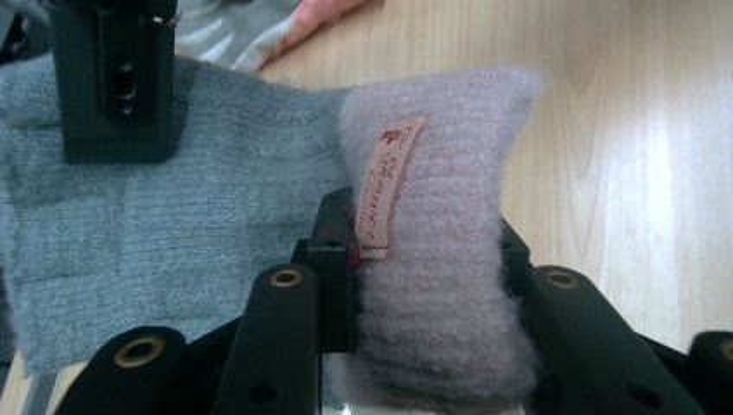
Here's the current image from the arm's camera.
### Which one is less deep in the scene, point (550, 127) or the small tag @ (391, 185)?
(a) the small tag @ (391, 185) (b) point (550, 127)
a

### From the camera, how far is point (28, 203)?
(a) 6 centimetres (b) 11 centimetres
b

### What's the additional depth of point (211, 319) compared with point (517, 358)?
(a) 5 centimetres (b) 10 centimetres
a

### Depth reading at point (16, 225)?
(a) 3 centimetres (b) 6 centimetres (c) 19 centimetres (d) 11 centimetres
d

